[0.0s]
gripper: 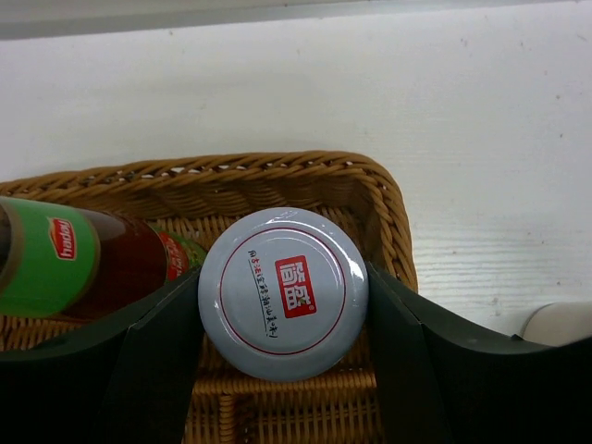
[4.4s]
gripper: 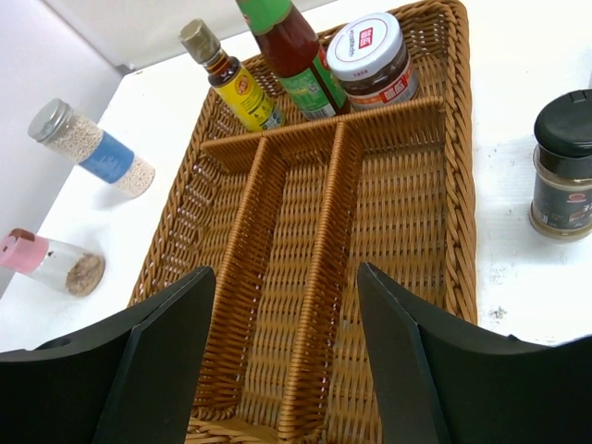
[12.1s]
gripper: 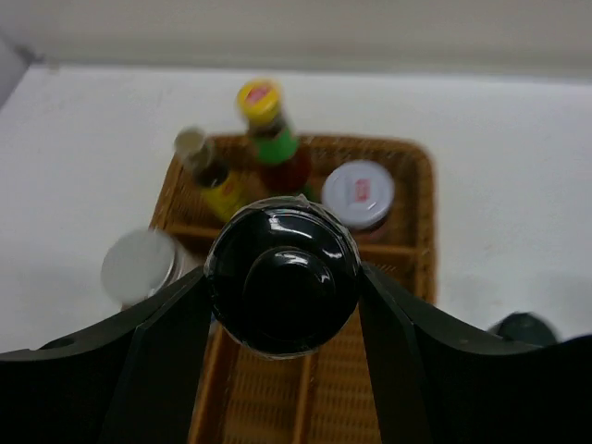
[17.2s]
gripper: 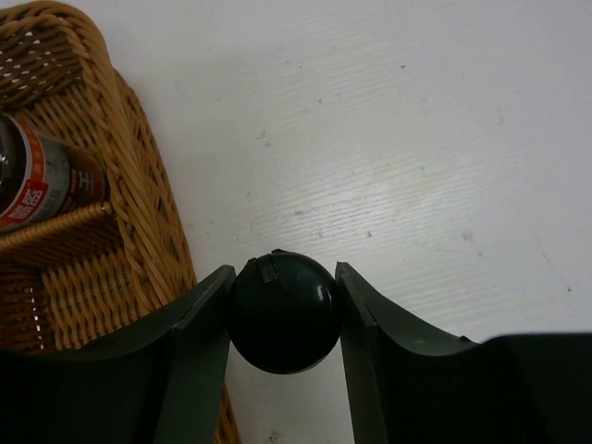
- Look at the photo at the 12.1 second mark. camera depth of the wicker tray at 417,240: 0.34m
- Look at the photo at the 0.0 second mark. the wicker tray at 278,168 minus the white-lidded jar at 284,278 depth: 0.09m
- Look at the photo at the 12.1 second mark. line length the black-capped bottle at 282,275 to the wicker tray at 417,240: 0.24m
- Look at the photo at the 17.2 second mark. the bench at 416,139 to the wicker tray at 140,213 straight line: 0.18m
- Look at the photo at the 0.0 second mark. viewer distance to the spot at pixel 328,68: 0.30m
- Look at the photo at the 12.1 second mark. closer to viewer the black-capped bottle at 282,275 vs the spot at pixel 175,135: The black-capped bottle at 282,275
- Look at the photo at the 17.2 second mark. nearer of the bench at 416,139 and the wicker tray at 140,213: The wicker tray
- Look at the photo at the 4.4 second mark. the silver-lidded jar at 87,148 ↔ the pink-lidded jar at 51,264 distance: 0.15m
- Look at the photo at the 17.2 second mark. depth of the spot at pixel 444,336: 0.08m
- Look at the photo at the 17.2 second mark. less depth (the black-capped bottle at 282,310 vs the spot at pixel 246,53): The black-capped bottle at 282,310
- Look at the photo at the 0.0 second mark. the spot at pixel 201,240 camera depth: 0.26m
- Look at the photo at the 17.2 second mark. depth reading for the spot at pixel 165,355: 0.07m
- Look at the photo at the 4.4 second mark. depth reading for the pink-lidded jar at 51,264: 0.44m
